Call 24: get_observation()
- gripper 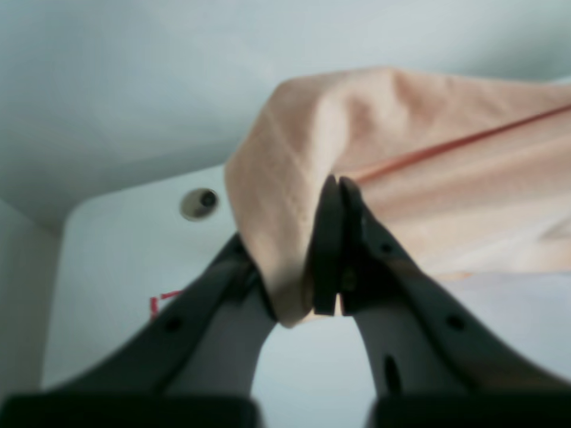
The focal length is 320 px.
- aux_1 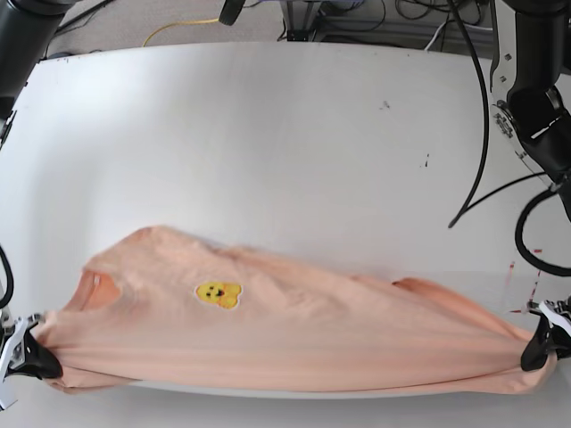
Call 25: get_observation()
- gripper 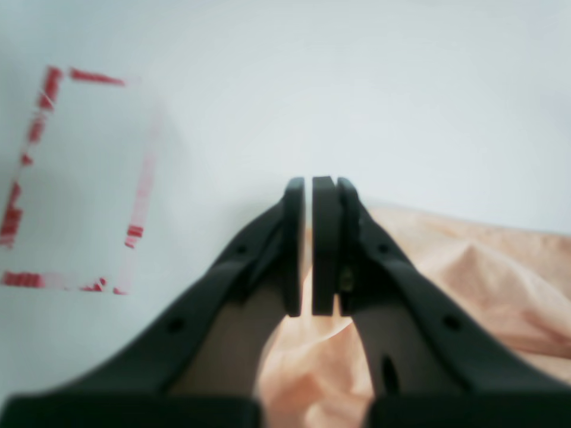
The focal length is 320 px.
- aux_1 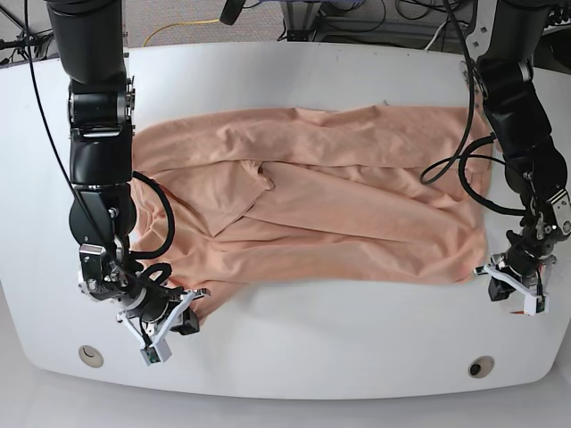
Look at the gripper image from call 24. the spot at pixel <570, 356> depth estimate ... 334 millimeters
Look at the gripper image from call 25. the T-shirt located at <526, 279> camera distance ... 211 millimeters
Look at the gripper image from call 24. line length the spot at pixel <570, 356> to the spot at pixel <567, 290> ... 78 millimeters
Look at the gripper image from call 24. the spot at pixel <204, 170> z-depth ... 577 millimeters
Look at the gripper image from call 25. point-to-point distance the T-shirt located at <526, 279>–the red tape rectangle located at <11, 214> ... 351 millimeters
